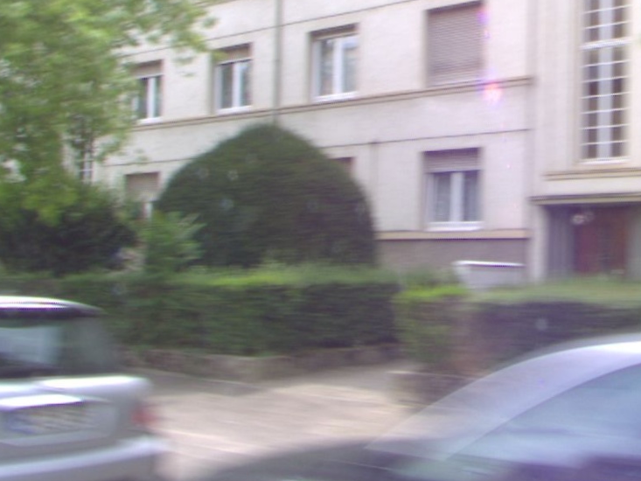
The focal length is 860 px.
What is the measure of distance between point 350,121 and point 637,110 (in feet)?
23.5

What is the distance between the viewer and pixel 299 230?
46.0 ft

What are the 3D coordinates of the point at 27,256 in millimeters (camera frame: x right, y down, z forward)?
(-5943, 332, 19816)

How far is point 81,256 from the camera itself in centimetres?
1997

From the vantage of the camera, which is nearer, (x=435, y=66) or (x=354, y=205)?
(x=354, y=205)

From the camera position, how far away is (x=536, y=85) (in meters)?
17.0

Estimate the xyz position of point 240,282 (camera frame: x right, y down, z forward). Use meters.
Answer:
(-0.98, 0.52, 11.74)

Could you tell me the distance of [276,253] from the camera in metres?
13.7

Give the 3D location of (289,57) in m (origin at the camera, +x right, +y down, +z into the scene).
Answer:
(-0.71, -4.36, 21.99)

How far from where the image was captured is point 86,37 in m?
13.3

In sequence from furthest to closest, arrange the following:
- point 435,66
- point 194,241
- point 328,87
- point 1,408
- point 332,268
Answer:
point 328,87 → point 435,66 → point 194,241 → point 332,268 → point 1,408

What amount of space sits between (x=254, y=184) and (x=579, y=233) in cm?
673

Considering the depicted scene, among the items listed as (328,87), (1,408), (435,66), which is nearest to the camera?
(1,408)

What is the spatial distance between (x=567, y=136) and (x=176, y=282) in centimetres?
830

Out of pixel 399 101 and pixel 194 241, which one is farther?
pixel 399 101

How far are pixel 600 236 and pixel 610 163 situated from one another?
1401 millimetres

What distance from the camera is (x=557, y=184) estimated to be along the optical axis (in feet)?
54.4

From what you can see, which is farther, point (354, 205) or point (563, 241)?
point (563, 241)

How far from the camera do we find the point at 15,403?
4.87 metres

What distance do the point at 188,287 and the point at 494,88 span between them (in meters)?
8.19

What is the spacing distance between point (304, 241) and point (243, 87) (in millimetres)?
10496

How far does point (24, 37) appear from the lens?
12.8 meters

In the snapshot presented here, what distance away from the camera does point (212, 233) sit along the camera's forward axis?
546 inches
